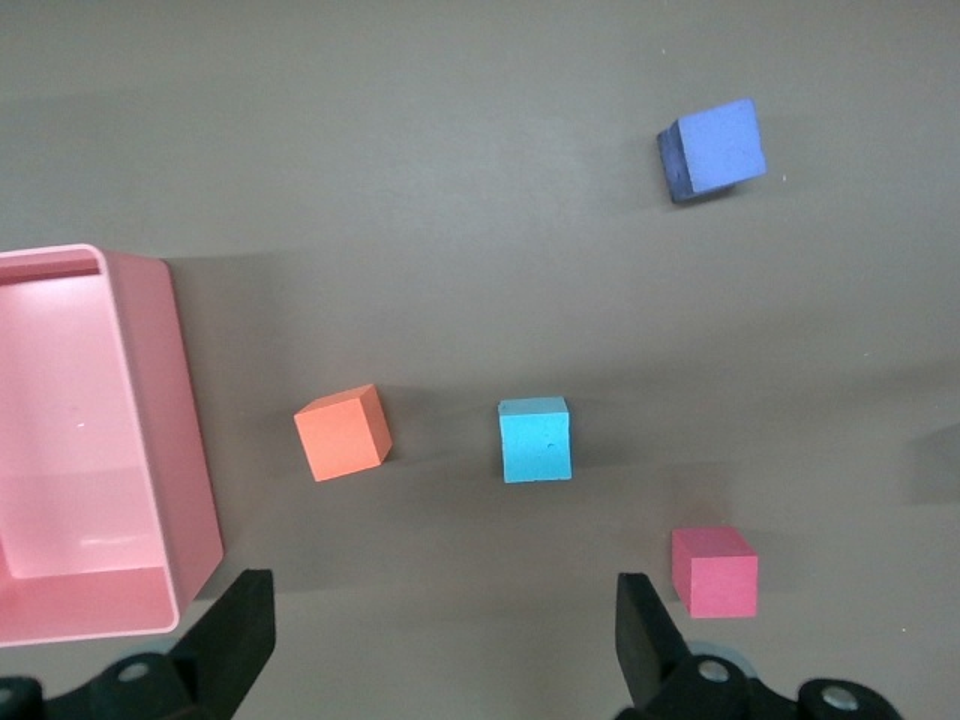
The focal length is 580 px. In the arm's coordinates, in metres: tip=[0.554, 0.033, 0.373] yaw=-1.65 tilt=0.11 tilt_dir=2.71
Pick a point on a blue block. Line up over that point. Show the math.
Blue block: pixel (711, 150)
Where the gripper would land: (489, 353)
Error right in the picture ≈ 0.175 m
Error up in the picture ≈ 0.167 m
Picture right, in the arm's axes = (cos(yaw), sin(yaw)) = (cos(-1.65), sin(-1.65)) = (-0.079, -0.997)
Picture up, in the arm's axes = (-sin(yaw), cos(yaw)) = (0.997, -0.079)
Move = error right × picture right + error up × picture up = 0.175 × (-0.079, -0.997) + 0.167 × (0.997, -0.079) = (0.153, -0.188) m
New position = tip + move = (0.554, 0.033) + (0.153, -0.188) = (0.707, -0.155) m
Length of the move = √(0.153² + (-0.188)²) = 0.242 m
Lined up before moving (within 0.02 m)? 0.242 ≥ 0.02, so no
